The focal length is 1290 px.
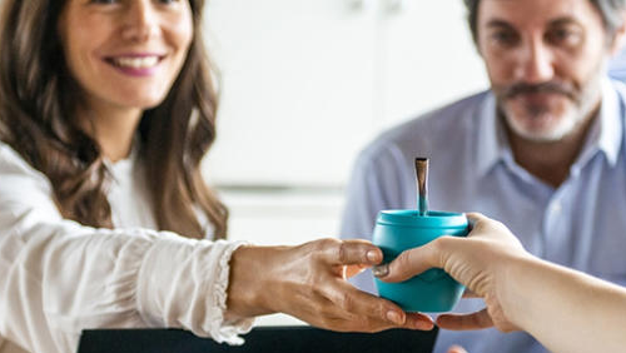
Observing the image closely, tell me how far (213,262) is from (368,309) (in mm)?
245

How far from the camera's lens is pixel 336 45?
2.92 meters

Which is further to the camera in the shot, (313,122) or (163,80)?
(313,122)

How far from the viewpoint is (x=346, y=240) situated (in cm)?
134

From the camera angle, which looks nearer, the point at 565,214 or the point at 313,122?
the point at 565,214

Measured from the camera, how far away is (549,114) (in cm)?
224

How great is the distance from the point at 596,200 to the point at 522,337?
29cm

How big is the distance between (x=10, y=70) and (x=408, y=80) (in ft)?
3.91

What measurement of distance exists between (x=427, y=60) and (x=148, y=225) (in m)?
1.09

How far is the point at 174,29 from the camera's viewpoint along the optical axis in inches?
82.0

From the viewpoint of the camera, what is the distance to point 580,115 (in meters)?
2.27

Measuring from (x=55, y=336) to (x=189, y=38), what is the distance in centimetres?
65

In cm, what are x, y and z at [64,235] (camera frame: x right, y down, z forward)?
(-32, 8, 168)

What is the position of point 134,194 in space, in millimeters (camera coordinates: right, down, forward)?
(-287, 29, 2108)

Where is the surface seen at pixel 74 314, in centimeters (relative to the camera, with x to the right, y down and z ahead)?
(-29, 17, 161)

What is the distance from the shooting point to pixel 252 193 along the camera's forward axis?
2.93m

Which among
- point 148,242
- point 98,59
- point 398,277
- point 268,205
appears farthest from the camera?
point 268,205

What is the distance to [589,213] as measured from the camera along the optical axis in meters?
2.22

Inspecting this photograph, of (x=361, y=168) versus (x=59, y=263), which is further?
(x=361, y=168)

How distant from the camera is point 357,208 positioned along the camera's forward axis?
7.40 feet

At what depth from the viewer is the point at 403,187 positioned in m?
2.23

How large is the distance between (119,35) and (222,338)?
78cm

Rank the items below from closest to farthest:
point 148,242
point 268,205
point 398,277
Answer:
point 398,277 < point 148,242 < point 268,205
